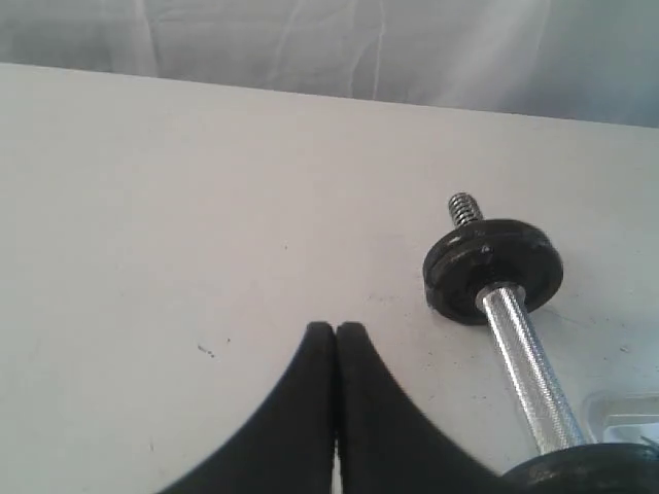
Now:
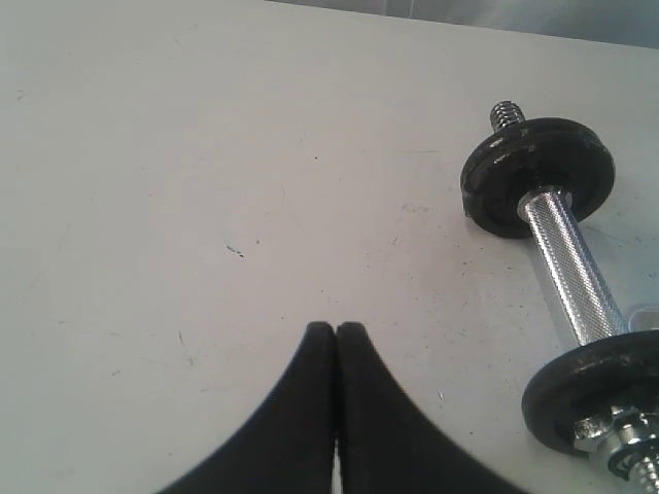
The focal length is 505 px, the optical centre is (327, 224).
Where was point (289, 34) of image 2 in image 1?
[261, 117]
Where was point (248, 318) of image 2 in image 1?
[220, 426]
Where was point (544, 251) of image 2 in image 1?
[501, 348]
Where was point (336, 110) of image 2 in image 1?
[305, 196]
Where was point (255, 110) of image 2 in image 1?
[228, 199]
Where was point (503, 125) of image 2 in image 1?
[460, 216]
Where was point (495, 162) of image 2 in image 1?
[452, 260]
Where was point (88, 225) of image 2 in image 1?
[61, 332]
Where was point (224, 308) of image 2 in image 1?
[196, 416]
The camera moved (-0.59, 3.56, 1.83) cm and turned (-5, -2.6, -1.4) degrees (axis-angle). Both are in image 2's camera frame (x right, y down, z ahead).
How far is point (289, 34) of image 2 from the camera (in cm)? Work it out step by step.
In image 1: (261, 117)
Lens distortion: small
With the camera's turn undone = (261, 117) rotated by (5, 2.6, 1.4) degrees = (286, 69)
Disparity in y = 69 - 34 = 35 px
Pixels from centre = 69 - 224 = -155 px
Depth = (focal length · move down - pixels from centre · move ahead) / disparity = (505 · 3.56 - (-155) · 1.83) / 35 = (1797.8 - (-283.65)) / 35 = 2081.45 / 35 = 59.5 cm
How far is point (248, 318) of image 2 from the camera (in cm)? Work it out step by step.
In image 1: (220, 426)
Lens distortion: small
With the camera's turn undone = (220, 426) rotated by (5, 2.6, 1.4) degrees = (242, 373)
Disparity in y = 373 - 318 = 55 px
Pixels from centre = 373 - 224 = 149 px
Depth = (focal length · move down - pixels from centre · move ahead) / disparity = (505 · 3.56 - 149 · 1.83) / 55 = (1797.8 - 272.67) / 55 = 1525.13 / 55 = 27.7 cm
